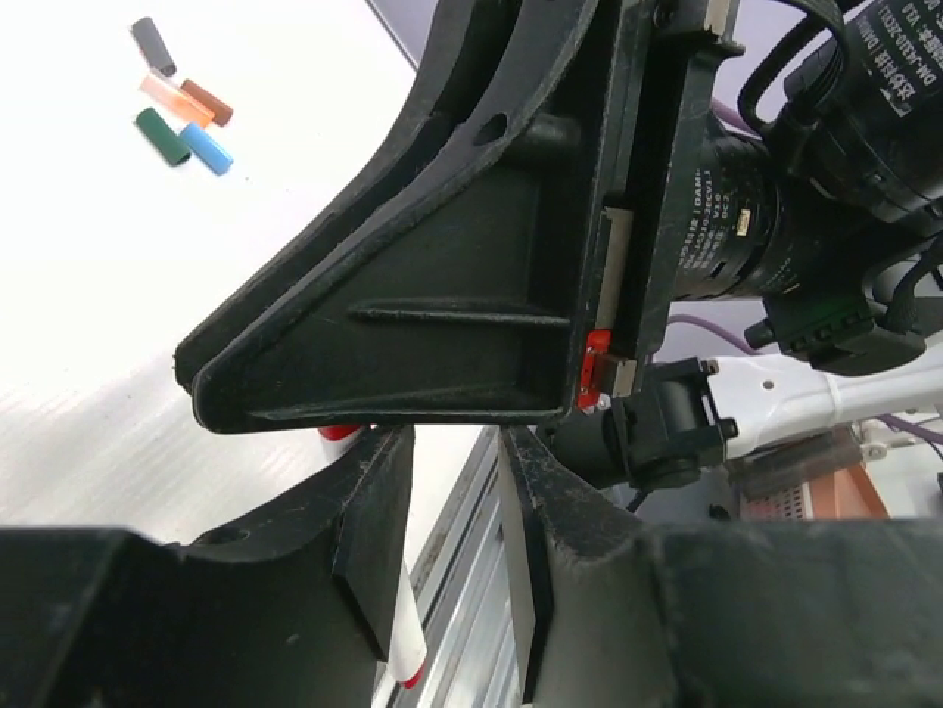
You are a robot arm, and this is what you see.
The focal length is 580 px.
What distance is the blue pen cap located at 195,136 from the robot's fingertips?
289 mm
